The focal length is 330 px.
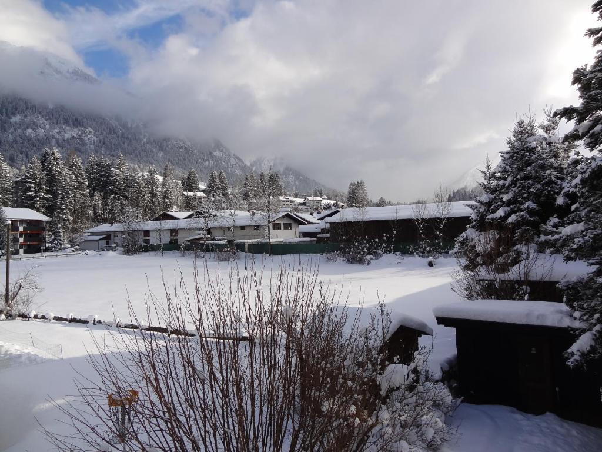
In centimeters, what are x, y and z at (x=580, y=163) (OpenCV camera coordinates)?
(477, -106, 568)

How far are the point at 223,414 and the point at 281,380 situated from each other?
0.57 metres

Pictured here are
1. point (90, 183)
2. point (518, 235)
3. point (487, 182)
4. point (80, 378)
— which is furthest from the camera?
point (90, 183)

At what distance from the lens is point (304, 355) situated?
3158 mm

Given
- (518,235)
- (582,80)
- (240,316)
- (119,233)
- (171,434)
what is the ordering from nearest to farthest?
(171,434) < (240,316) < (582,80) < (518,235) < (119,233)

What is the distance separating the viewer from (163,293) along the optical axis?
1772 centimetres

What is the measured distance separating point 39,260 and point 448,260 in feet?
155

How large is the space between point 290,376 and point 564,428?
5.83 meters

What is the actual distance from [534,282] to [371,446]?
6.45 metres

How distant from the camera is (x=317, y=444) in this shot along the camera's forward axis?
140 inches

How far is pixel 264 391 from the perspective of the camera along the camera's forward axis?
11.1 feet

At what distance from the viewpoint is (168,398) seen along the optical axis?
3.22 meters

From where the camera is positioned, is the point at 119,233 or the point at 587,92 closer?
the point at 587,92

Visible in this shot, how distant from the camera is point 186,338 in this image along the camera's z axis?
290cm

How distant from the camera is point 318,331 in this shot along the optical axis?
3383 millimetres

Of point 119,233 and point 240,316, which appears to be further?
point 119,233

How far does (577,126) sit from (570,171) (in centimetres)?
622

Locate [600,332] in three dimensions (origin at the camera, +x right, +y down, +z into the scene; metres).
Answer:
(4.29, 1.52, 4.77)

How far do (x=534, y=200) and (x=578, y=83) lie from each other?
19.7 ft

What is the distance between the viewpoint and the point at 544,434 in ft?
18.3

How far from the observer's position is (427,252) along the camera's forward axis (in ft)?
99.1

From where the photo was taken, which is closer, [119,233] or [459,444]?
[459,444]

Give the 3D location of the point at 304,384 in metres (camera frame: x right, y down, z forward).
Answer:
(0.03, 1.45, 3.07)
